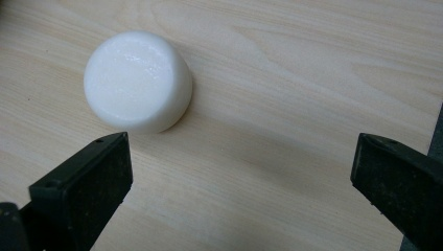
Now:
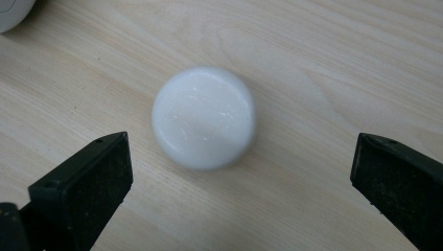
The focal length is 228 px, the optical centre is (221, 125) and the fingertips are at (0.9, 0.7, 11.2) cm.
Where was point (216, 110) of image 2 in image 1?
[138, 67]
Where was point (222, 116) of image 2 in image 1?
[144, 72]
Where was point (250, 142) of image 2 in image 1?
[176, 93]
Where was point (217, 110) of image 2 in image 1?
[140, 67]
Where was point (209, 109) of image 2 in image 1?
[133, 67]
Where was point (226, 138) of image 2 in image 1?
[151, 92]
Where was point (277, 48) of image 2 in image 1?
[207, 12]
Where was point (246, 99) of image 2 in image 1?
[166, 53]
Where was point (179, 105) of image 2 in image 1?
[105, 69]
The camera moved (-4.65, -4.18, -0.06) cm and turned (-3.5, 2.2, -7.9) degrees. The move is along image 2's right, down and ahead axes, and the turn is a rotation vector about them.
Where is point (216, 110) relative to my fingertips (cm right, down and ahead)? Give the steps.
Match in image 1: (138, 67)
Lens distortion: small
With the camera's turn undone = (138, 67) rotated by (3.5, -2.2, 7.9) degrees = (136, 39)
Disparity in x = 136 - 216 = -80 px
Pixels from centre = 136 - 221 = -85 px
Depth = (focal length · move right - pixels from centre · move ahead) / disparity = (228 · (-4.65) - (-85) · (-0.06)) / (-80) = (-1060.2 - 5.1) / (-80) = -1065.3 / (-80) = 13.3 cm
Right of the camera = (x - centre x) · depth / focal length = (216 - 221) · 13.3 / 228 = -0.3 cm
Down from the camera = (y - centre y) · depth / focal length = (110 - 125) · 13.3 / 228 = -0.9 cm
Offset = (right, down, depth) - fingertips = (-0.3, -0.9, 13.3) - (0.9, 0.7, 11.2) = (-1.2, -1.6, 2.1) cm
Is that point where the fingertips would close? no
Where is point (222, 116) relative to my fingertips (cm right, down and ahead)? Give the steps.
Match in image 1: (144, 72)
Lens distortion: small
With the camera's turn undone = (144, 72) rotated by (3.5, -2.2, 7.9) degrees = (142, 45)
Disparity in x = 142 - 222 = -80 px
Pixels from centre = 142 - 221 = -79 px
Depth = (focal length · move right - pixels from centre · move ahead) / disparity = (228 · (-4.65) - (-79) · (-0.06)) / (-80) = (-1060.2 - 4.74) / (-80) = -1064.94 / (-80) = 13.3 cm
Right of the camera = (x - centre x) · depth / focal length = (222 - 221) · 13.3 / 228 = 0.1 cm
Down from the camera = (y - centre y) · depth / focal length = (116 - 125) · 13.3 / 228 = -0.5 cm
Offset = (right, down, depth) - fingertips = (0.1, -0.5, 13.3) - (0.9, 0.7, 11.2) = (-0.8, -1.2, 2.1) cm
Is that point where the fingertips would close? no
